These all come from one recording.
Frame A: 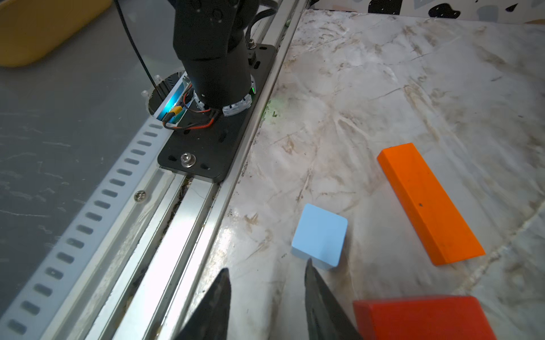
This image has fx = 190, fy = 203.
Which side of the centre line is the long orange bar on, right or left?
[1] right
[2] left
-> 1
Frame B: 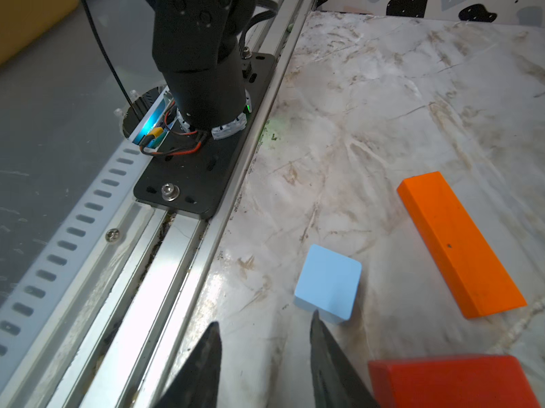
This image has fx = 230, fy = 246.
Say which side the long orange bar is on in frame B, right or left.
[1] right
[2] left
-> 1
